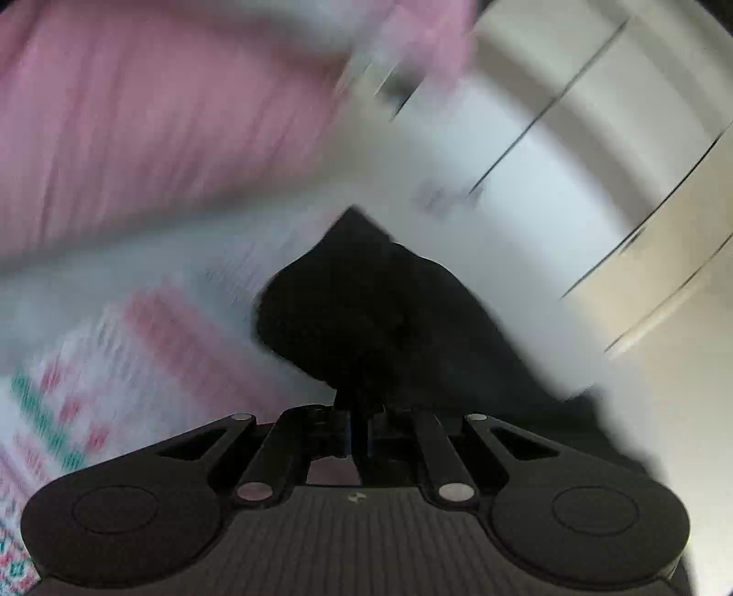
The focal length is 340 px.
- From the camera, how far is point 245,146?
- Approximately 0.21 meters
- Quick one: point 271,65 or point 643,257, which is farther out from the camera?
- Point 643,257
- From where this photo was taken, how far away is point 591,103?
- Approximately 1.22 meters
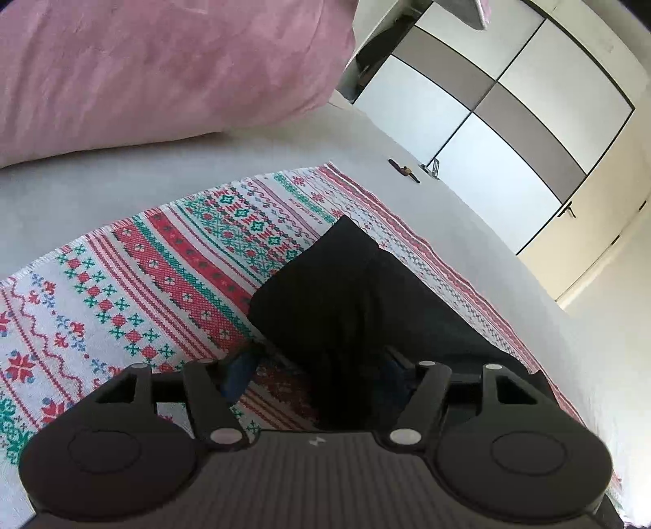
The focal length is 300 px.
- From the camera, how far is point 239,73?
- Approximately 0.15 meters
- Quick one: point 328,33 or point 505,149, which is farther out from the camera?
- Point 505,149
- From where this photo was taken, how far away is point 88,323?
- Approximately 0.10 meters
